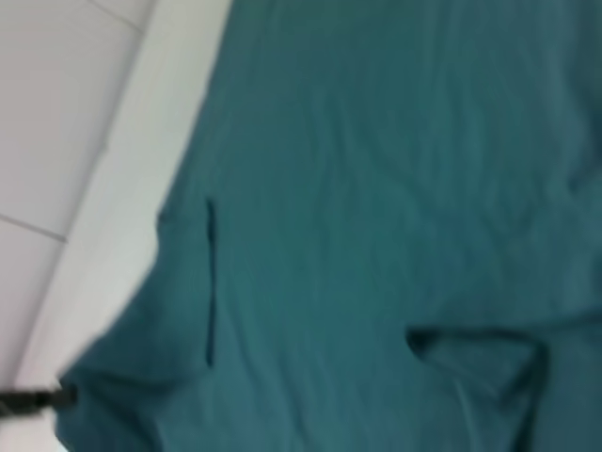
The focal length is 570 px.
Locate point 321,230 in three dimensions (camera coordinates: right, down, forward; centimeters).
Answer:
(1.1, 0.2, 45.3)

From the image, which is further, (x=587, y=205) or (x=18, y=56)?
(x=18, y=56)

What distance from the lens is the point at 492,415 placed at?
0.29 meters

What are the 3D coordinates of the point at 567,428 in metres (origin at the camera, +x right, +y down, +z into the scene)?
(0.121, 0.093, 0.267)

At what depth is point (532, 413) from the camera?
0.28 metres

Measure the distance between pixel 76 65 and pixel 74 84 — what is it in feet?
0.10

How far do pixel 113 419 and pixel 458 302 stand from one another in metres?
0.34

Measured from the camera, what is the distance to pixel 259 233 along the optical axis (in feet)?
1.69

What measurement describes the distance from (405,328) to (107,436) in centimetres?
30.4

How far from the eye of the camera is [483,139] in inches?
14.49

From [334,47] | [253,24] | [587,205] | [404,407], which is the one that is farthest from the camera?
[253,24]

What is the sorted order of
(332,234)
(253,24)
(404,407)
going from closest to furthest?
(404,407), (332,234), (253,24)

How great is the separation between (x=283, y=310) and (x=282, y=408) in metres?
0.08

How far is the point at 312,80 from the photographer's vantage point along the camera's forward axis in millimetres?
543

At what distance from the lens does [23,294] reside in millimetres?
876

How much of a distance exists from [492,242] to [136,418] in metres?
0.37

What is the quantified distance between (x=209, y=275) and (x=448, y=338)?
279mm

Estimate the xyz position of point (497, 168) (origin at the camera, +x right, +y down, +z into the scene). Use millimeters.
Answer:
(117, -37, 352)

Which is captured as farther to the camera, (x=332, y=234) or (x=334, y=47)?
(x=334, y=47)

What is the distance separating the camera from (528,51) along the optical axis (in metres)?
0.37

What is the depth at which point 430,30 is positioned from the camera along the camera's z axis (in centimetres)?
44.7

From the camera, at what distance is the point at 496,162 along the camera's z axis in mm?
354

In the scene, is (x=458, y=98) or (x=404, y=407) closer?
(x=404, y=407)
